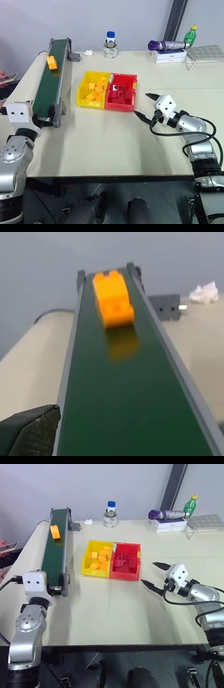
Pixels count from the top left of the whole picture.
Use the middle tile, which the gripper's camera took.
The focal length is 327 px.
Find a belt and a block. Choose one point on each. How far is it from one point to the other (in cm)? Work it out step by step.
Belt: at (132, 454), depth ~ 15.9 cm
Block: at (113, 299), depth ~ 32.8 cm
Difference in the image plane ~ 12.4 cm
Depth difference = 32.8 - 15.9 = 16.9 cm
Total distance = sqrt(difference in the image plane**2 + depth difference**2) = sqrt(12.4**2 + 16.9**2) = 21.0 cm
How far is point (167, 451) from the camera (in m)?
0.158
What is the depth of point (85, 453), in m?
0.162
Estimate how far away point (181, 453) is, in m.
0.157
